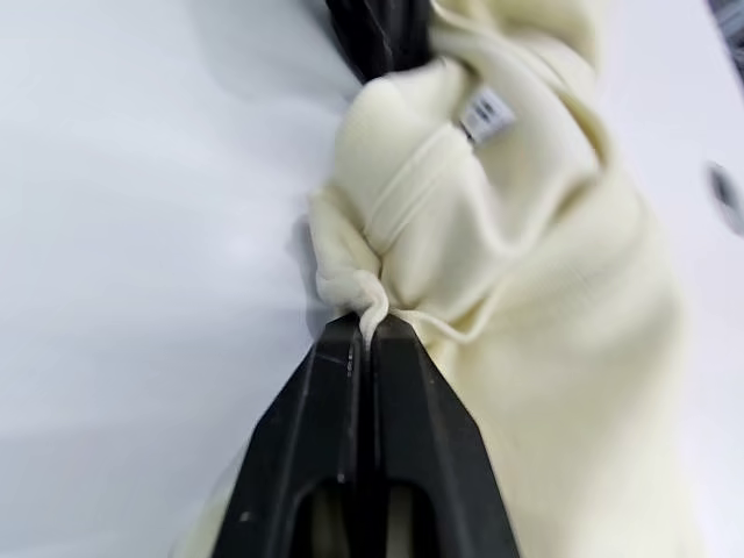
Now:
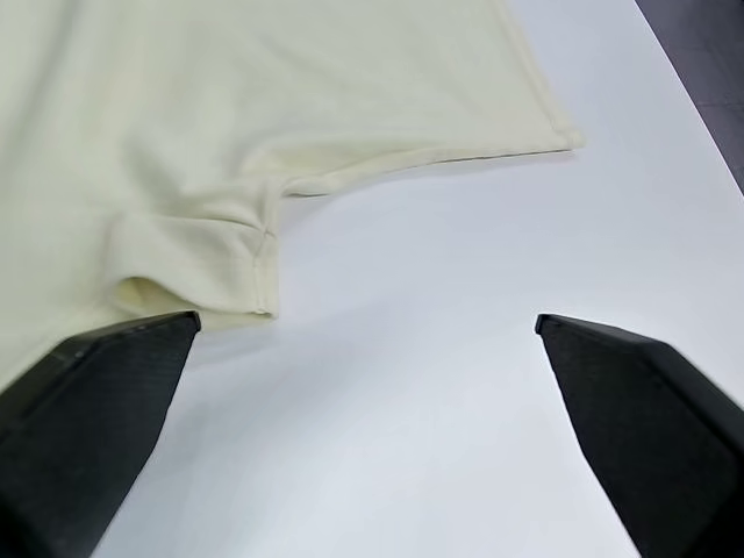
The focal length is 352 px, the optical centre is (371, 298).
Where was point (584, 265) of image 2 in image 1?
out of view
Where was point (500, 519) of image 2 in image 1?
out of view
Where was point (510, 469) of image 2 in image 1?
out of view
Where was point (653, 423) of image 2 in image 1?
on the gripper
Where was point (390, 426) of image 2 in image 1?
out of view
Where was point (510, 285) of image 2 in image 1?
out of view
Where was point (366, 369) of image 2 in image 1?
out of view
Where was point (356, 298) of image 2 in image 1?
out of view
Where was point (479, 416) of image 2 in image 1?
out of view
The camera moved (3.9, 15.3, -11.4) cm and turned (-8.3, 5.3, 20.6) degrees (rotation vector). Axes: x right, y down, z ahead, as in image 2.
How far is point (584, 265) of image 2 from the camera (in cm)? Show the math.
In image 1: out of view, so can't triangulate
Estimated depth: about 24.6 cm
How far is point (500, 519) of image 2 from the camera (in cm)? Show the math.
In image 1: out of view, so can't triangulate
Estimated depth: about 18.0 cm
